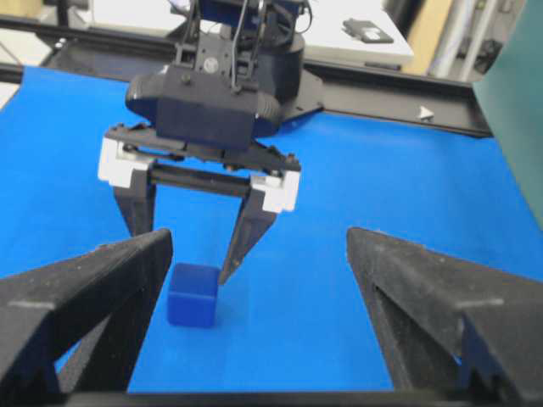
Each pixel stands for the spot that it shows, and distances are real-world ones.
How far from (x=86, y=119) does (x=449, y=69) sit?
6.566 feet

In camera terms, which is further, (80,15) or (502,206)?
(80,15)

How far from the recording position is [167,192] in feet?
1.99

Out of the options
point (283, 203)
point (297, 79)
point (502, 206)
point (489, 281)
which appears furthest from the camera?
point (297, 79)

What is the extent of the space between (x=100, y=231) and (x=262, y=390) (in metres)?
0.23

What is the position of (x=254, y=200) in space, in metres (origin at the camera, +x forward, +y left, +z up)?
(0.369, 0.010, 0.007)

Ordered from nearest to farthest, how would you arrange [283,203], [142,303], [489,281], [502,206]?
[489,281]
[142,303]
[283,203]
[502,206]

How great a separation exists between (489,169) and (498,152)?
58 millimetres

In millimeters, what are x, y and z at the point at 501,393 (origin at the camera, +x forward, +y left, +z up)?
(77, -33, -26)

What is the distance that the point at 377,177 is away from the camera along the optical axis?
0.70m

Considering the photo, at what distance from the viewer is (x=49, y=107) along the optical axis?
0.69 metres

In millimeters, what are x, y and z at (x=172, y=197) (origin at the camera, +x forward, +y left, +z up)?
(600, 105, 15)

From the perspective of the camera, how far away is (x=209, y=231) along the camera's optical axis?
0.57 meters

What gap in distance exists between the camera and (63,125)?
2.192 ft

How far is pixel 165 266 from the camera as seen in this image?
151mm

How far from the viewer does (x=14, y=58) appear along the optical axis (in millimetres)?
872

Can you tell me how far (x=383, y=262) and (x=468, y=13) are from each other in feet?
7.96

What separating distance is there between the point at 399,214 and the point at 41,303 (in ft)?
1.93

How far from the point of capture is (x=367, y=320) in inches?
20.18

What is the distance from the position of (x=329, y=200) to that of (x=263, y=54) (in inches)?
8.79

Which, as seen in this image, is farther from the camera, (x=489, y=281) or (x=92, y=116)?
(x=92, y=116)

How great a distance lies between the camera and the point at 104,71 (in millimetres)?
811

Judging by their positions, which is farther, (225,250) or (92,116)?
(92,116)
